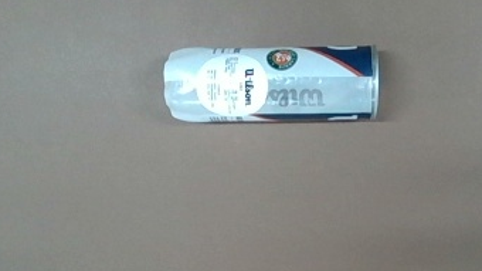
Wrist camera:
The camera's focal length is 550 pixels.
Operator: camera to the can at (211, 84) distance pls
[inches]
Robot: 20.9 inches.
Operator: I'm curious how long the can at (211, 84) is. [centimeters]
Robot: 20.7 centimeters.
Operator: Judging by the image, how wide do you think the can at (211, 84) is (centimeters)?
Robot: 7.0 centimeters.
